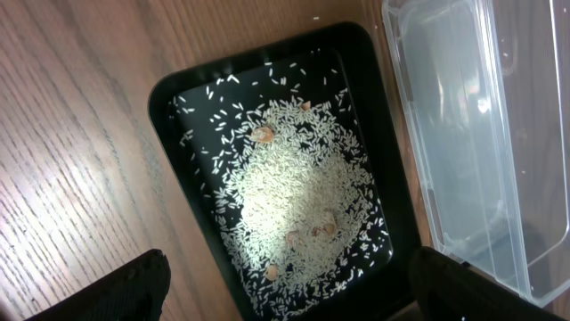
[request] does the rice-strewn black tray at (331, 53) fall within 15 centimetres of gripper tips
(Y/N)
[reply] N
